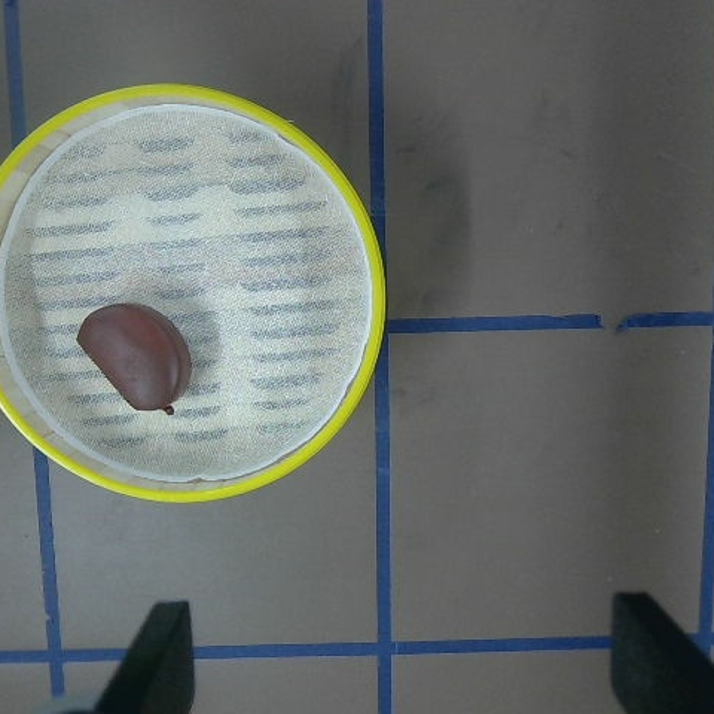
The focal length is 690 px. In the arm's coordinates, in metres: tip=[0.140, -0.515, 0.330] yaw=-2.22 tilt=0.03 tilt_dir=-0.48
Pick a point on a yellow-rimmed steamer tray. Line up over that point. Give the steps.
Yellow-rimmed steamer tray: at (174, 200)
Where the gripper would land: (367, 411)
Gap right in the image ~ -0.109 m
Gap up in the image ~ 0.136 m
Image right, in the arm's axes = (cos(yaw), sin(yaw)) = (cos(-2.22), sin(-2.22)) = (-0.605, -0.797)
Image up, in the arm's axes = (-sin(yaw), cos(yaw)) = (0.797, -0.605)
Move = gap right * image right + gap up * image up = -0.109 * (-0.605, -0.797) + 0.136 * (0.797, -0.605) = (0.174, 0.005) m
Goal = tip + move = (0.140, -0.515) + (0.174, 0.005) = (0.314, -0.510) m
Length of the move = sqrt(0.174**2 + 0.005**2) = 0.174 m
Lined up before moving (within 0.02 m)? 0.174 >= 0.02, so no
